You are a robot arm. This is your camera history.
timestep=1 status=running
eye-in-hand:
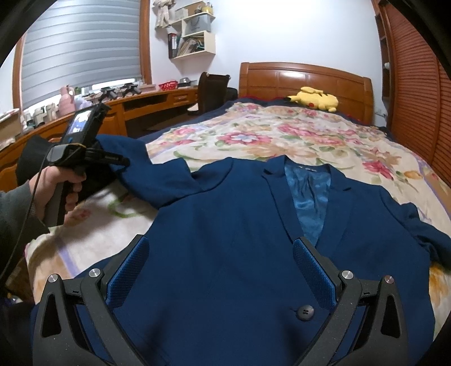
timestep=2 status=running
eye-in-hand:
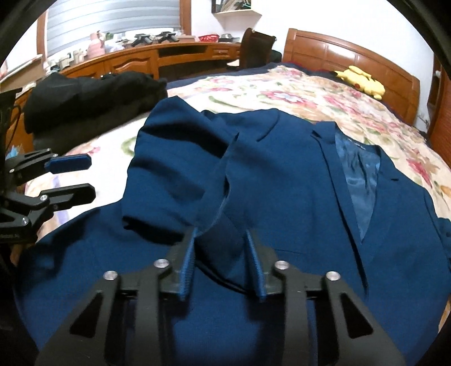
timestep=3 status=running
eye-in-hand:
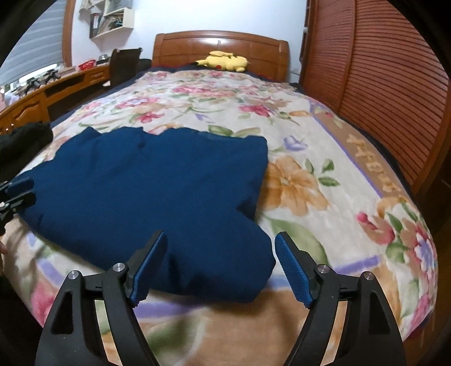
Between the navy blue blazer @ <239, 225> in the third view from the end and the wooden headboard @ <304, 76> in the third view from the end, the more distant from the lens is the wooden headboard.
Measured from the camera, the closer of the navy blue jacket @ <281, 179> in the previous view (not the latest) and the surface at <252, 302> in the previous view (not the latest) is the surface at <252, 302> in the previous view (not the latest).
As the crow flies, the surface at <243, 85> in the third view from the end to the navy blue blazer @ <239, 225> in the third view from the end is 182.9 centimetres.
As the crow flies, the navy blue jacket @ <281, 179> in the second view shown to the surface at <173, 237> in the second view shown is 11.8 centimetres.
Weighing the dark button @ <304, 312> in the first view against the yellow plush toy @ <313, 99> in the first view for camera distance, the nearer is the dark button.
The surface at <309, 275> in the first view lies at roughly 8.1 centimetres from the camera.
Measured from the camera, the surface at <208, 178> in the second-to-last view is 15.4 centimetres away.
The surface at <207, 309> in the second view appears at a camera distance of 9.0 centimetres.
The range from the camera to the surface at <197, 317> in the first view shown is 12.8 centimetres.
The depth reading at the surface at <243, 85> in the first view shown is 164.0 centimetres.
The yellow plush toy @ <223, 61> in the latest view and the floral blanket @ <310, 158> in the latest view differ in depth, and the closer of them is the floral blanket.
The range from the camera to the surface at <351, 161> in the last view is 35.1 centimetres.
